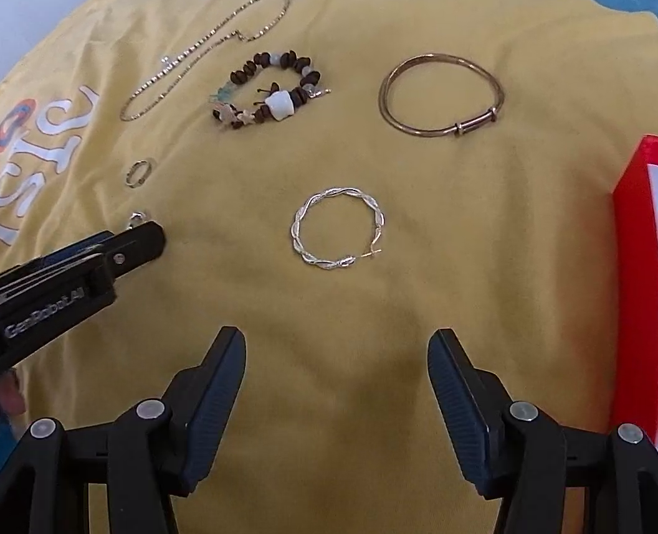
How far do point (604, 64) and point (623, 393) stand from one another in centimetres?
19.1

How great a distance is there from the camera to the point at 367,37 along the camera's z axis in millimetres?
219

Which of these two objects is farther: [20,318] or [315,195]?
[315,195]

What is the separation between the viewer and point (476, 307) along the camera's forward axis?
0.133 metres

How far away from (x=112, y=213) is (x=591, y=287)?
247 mm

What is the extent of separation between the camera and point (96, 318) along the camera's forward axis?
170mm

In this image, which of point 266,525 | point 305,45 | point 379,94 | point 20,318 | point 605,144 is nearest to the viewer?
point 20,318

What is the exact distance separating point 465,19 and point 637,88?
0.124 metres

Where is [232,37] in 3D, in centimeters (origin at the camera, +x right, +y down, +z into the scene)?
(-7.8, -17.8, 25.6)

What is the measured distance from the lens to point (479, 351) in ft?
0.413

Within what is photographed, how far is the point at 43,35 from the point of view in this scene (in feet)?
3.443

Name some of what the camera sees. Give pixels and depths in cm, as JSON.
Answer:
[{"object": "red-rimmed tray", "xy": [634, 249], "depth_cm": 10.9}]

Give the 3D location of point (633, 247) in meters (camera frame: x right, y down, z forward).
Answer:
(0.113, -0.005, 0.110)

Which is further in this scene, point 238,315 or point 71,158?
point 71,158

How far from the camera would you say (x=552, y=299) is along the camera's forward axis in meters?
0.125

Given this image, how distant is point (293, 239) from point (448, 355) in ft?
0.304

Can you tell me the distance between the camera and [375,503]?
0.365ft

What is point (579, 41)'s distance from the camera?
0.580 feet
